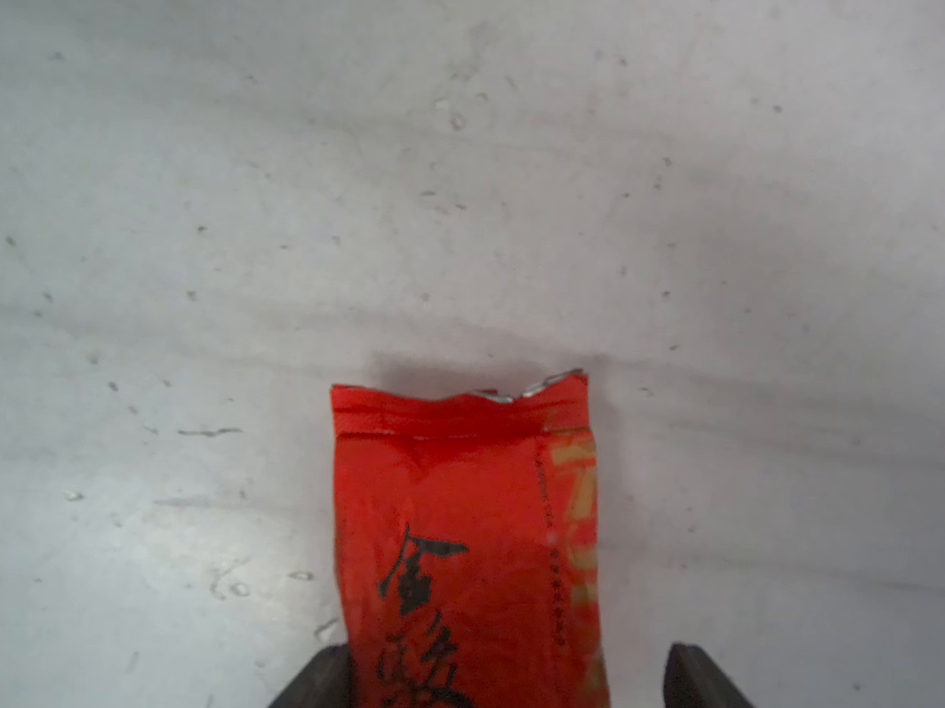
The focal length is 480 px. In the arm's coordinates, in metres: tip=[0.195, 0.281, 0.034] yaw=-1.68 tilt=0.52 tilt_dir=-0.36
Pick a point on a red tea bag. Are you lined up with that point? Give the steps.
Red tea bag: at (461, 535)
Going straight down, the gripper lands at: (513, 672)
Offset right in the picture: about -0.012 m
Offset up in the picture: about 0.027 m
Picture right, in the arm's axes = (cos(yaw), sin(yaw)) = (cos(-1.68), sin(-1.68)) = (-0.109, -0.994)
Picture up, in the arm's axes = (-sin(yaw), cos(yaw)) = (0.994, -0.109)
Move = offset right * picture right + offset up * picture up = -0.012 * (-0.109, -0.994) + 0.027 * (0.994, -0.109) = (0.028, 0.009) m
New position = tip + move = (0.195, 0.281) + (0.028, 0.009) = (0.223, 0.290) m
Length of the move = sqrt(0.028^2 + 0.009^2) = 0.029 m
Lined up (within 0.02 m)? 0.029 >= 0.02, so no
